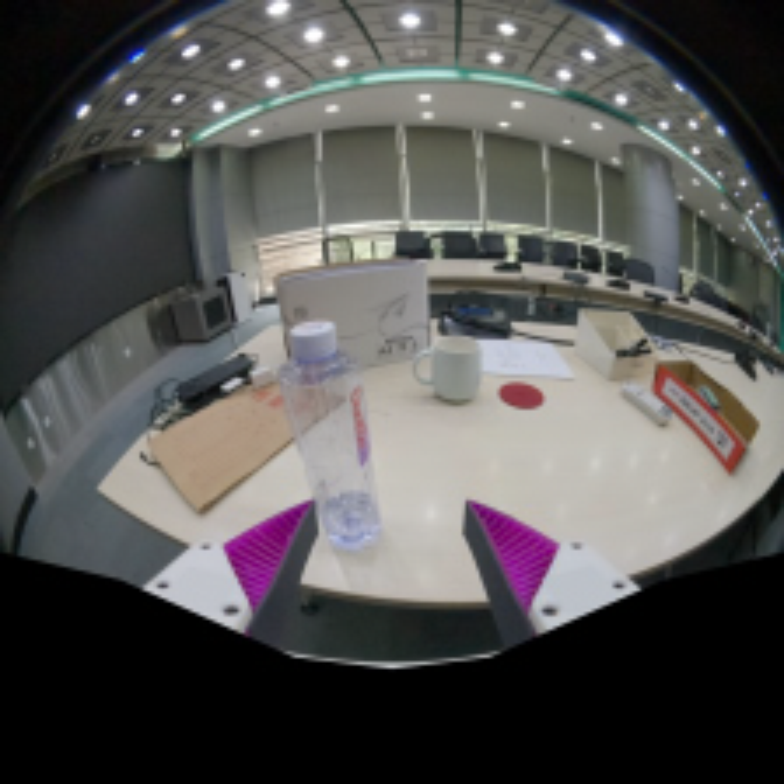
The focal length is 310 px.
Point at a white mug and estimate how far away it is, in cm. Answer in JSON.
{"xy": [456, 372], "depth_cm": 50.2}
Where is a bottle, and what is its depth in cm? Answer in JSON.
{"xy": [323, 390], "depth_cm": 19.9}
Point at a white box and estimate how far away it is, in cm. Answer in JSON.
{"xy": [379, 313], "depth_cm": 62.3}
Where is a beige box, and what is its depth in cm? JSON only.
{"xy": [600, 334], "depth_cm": 63.2}
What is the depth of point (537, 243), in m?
4.385
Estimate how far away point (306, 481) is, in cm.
38.9
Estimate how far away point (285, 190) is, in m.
4.150
